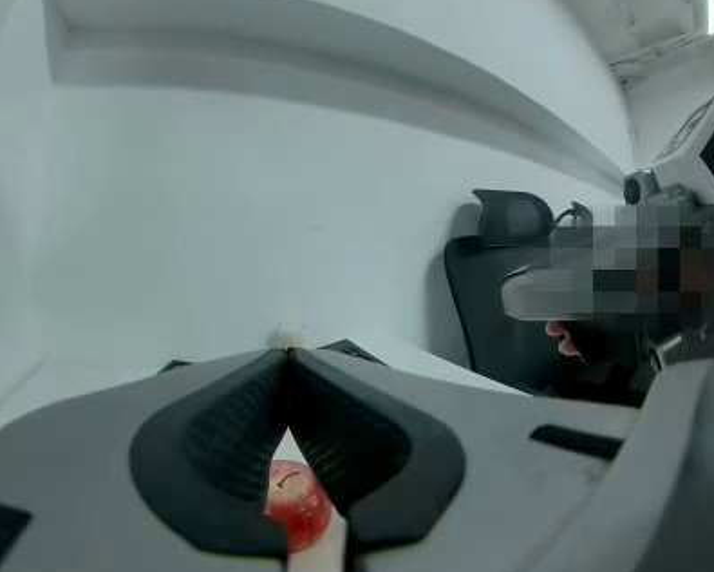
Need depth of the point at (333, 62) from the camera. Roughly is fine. 53 centimetres.
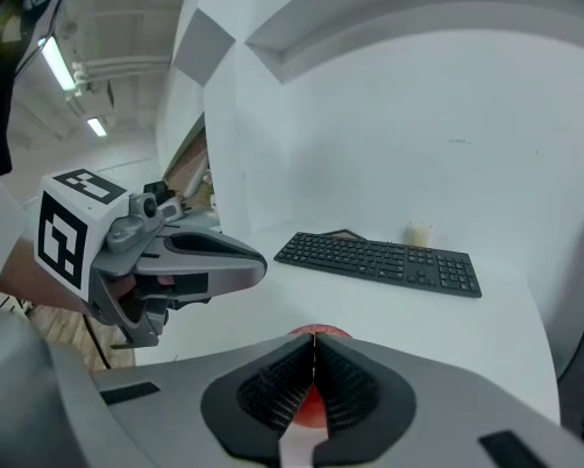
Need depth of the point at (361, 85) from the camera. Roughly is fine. 39 centimetres.
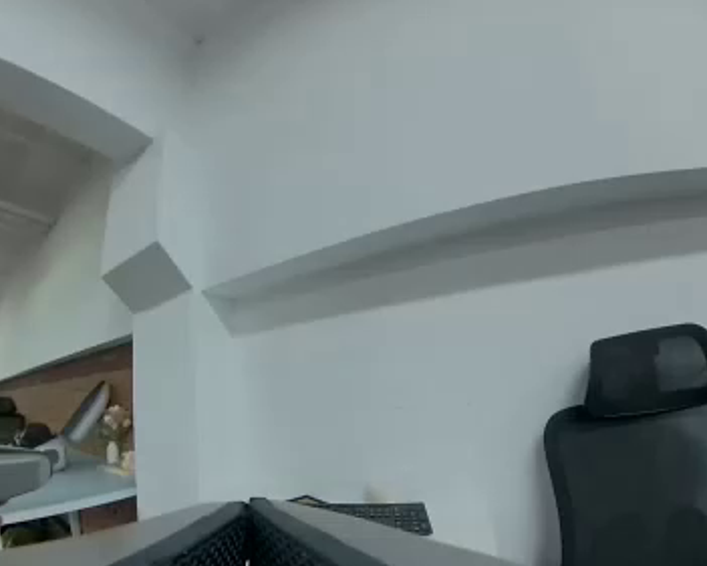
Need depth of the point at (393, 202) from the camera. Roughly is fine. 81 centimetres.
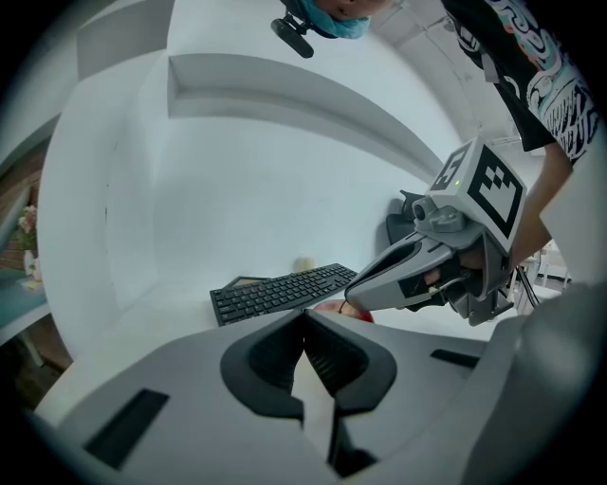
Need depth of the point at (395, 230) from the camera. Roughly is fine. 68 centimetres.
